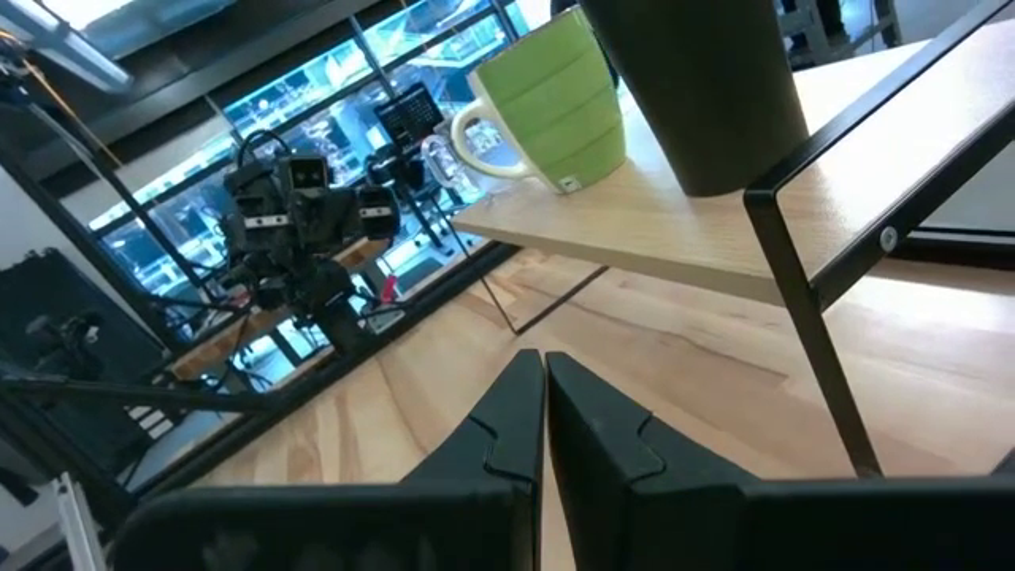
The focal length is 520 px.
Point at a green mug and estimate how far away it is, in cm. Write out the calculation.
Position in the image: (544, 92)
Edge pixels: (504, 51), (574, 191)
Size in the image = sqrt((574 - 504)^2 + (191 - 51)^2) = 157 px
Actual size ≈ 10.1 cm
Distance = focal length * actual size / size in the image = 520 * 10.1 / 157 = 33.5 cm
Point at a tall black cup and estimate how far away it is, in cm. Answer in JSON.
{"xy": [695, 53], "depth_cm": 20.1}
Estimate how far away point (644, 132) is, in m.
0.399
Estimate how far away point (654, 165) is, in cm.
32.1
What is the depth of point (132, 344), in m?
1.836
